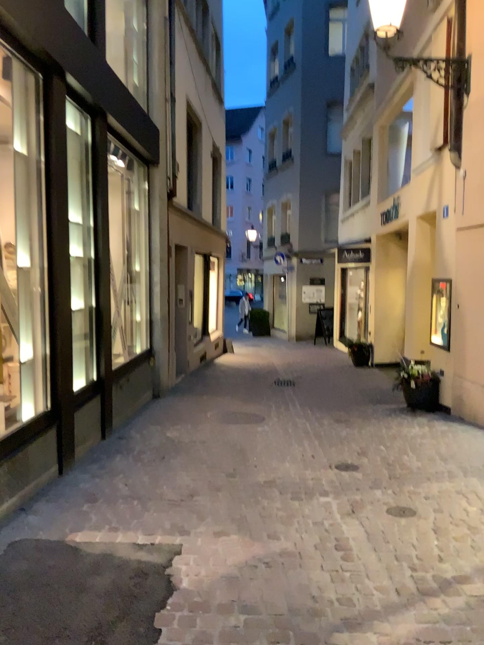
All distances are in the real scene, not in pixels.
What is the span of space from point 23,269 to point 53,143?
3.10 ft

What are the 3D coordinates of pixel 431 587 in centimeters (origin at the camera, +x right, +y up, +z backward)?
(91, -130, -256)

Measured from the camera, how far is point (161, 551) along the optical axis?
2846 mm

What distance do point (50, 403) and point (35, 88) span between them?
7.44 feet

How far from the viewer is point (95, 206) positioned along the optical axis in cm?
500

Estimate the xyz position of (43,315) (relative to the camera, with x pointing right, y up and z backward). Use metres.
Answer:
(-1.46, 0.00, -3.93)

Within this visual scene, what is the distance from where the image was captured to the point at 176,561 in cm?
275

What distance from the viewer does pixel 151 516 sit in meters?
3.31

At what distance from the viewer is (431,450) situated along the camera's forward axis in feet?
14.9

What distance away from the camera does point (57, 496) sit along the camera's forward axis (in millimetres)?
3576

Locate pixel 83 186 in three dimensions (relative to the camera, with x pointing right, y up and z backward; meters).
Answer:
(-1.39, 1.14, -4.71)

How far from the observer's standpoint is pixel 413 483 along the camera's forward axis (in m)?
3.97

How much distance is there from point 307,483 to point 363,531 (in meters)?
0.82

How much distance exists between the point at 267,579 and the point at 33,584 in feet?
3.63

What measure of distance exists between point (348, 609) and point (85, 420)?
3.13m

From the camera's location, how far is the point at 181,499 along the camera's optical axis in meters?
3.60

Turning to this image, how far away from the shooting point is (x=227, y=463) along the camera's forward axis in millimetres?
4355
